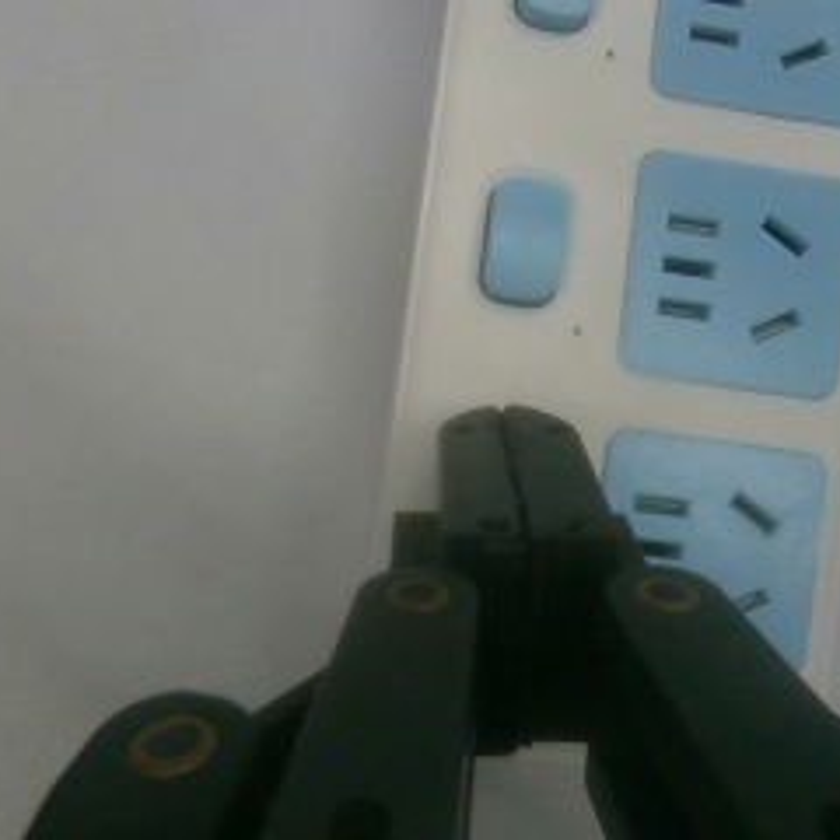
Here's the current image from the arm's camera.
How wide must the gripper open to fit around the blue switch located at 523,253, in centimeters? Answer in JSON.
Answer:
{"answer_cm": 1.1}
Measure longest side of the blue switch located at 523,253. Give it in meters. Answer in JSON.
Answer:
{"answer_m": 0.018}
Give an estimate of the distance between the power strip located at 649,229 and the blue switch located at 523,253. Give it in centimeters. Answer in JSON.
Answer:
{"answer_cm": 2.0}
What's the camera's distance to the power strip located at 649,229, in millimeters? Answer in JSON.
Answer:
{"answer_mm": 113}
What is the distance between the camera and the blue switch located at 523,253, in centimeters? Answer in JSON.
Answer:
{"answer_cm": 11.0}
